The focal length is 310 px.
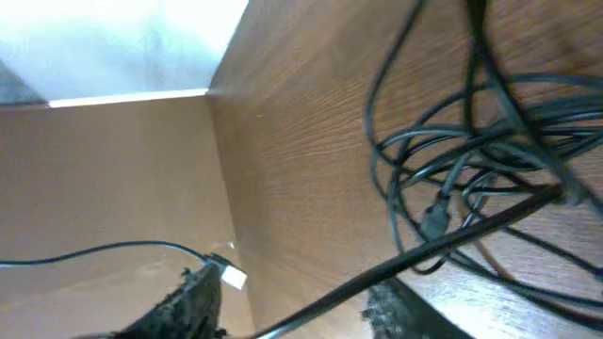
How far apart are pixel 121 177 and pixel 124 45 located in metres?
0.346

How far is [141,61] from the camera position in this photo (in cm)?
59.5

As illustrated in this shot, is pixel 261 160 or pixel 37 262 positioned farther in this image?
pixel 37 262

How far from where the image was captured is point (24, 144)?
26.34 inches

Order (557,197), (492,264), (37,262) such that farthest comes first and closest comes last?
(37,262)
(492,264)
(557,197)

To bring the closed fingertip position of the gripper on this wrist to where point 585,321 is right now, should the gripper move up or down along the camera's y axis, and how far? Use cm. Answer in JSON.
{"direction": "down", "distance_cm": 3.9}

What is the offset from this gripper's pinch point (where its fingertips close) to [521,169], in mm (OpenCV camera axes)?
(115, -35, 62)

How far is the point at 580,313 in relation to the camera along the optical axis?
148 mm

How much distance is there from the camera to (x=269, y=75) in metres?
0.434

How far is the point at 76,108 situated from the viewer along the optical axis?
0.716 meters

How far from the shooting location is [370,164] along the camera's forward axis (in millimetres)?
270

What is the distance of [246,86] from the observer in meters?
0.532

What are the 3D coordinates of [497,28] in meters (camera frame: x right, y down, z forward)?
(0.104, -0.073, 0.158)

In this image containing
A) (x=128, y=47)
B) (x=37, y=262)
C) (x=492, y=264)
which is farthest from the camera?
(x=37, y=262)

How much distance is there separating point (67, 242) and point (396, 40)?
797mm

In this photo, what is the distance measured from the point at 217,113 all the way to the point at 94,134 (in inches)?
11.48

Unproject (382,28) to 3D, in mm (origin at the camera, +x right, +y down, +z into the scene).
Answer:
(63, -106, 230)

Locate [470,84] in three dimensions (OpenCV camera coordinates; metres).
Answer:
(0.100, -0.049, 0.176)

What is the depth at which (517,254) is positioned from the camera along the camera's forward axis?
0.556 ft

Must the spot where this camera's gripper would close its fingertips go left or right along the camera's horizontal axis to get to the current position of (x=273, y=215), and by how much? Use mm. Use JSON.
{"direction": "left", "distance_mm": 43}

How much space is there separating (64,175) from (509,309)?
84.0 centimetres

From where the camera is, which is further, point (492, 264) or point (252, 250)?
point (252, 250)

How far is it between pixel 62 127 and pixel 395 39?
0.781 meters

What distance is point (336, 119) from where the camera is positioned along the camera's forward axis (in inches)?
12.00

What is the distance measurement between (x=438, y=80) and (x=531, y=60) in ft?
0.175

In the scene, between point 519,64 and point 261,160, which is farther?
point 261,160

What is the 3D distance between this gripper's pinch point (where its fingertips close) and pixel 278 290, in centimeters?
52.2
